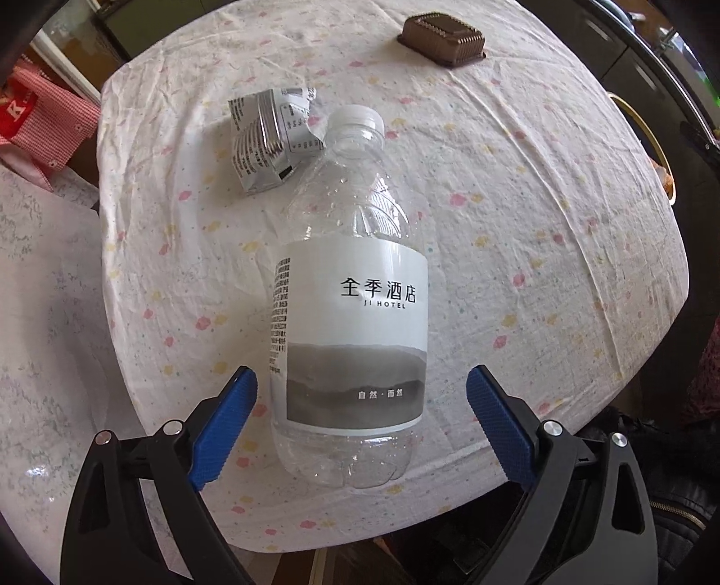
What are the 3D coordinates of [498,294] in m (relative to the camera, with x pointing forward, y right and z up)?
(0.146, 0.081, 0.002)

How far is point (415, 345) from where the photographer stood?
98 millimetres

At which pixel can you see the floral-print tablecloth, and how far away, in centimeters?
(517, 216), 15.1 centimeters

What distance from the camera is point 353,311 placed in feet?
0.292

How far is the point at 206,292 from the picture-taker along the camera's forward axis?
0.146 meters

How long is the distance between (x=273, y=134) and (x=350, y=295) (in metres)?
0.105

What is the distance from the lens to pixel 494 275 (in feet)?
0.482

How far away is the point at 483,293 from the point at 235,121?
188mm

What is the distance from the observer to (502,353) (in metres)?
0.142

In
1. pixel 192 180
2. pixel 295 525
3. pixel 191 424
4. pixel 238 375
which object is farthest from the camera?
pixel 192 180

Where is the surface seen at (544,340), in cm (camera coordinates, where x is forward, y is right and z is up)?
(14.3, 11.6, -2.7)

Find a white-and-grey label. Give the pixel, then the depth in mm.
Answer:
(348,333), 88 mm

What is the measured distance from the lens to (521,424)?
0.225ft

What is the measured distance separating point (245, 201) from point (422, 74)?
17.0 centimetres

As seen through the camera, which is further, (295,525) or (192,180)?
(192,180)

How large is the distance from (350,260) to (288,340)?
0.034 metres

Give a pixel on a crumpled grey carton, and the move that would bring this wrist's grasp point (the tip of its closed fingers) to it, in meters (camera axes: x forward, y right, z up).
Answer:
(267, 139), offset (-0.003, -0.049, 0.120)

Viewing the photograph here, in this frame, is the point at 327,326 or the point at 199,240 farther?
the point at 199,240

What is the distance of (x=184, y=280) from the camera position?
5.75 inches

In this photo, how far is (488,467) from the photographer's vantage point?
135mm
